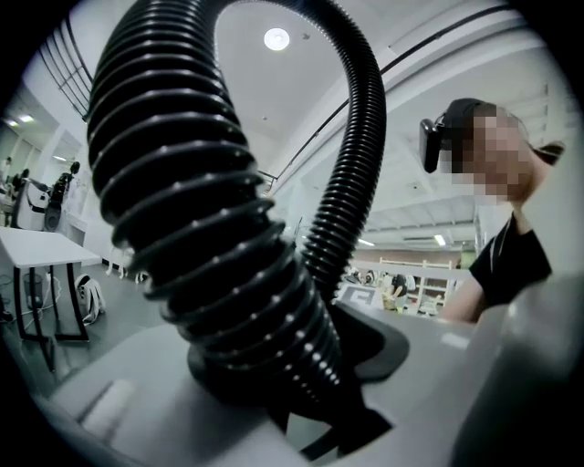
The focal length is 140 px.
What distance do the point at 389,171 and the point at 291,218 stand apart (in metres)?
1.736

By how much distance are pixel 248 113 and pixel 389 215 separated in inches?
236.03

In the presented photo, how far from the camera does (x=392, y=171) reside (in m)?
1.784

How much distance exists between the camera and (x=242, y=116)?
14.076ft

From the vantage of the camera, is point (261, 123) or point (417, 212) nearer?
point (417, 212)

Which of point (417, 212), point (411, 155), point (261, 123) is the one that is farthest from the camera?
point (261, 123)

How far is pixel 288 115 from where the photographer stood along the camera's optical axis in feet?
12.822

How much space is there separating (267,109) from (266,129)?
3.425 ft

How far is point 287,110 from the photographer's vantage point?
3707 mm

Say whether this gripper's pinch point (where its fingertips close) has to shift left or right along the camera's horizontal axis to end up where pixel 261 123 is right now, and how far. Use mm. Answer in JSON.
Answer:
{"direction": "left", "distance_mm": 1374}

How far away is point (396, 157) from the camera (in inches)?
58.34

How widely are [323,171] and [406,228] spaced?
4.716 feet

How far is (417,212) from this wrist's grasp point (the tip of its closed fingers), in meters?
1.165

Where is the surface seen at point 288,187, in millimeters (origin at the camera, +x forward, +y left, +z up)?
(2797, 146, 957)

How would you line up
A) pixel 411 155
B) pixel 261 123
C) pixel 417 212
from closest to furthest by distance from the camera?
1. pixel 417 212
2. pixel 411 155
3. pixel 261 123

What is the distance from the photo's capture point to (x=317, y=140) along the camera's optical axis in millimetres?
1756

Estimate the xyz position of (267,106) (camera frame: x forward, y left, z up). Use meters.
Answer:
(3.695, 0.960, 4.364)

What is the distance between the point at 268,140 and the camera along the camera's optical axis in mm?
5463

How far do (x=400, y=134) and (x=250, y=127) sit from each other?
593.2 cm

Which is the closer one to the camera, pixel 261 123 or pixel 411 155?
pixel 411 155

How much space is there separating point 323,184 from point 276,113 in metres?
3.743

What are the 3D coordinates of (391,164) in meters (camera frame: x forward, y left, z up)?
(1.662, -1.390, 1.004)

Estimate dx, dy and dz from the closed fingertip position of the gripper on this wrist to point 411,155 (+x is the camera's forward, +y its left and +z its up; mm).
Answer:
(1237, -1496, 1070)

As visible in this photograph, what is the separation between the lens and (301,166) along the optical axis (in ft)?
7.653

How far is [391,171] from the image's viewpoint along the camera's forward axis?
1802mm
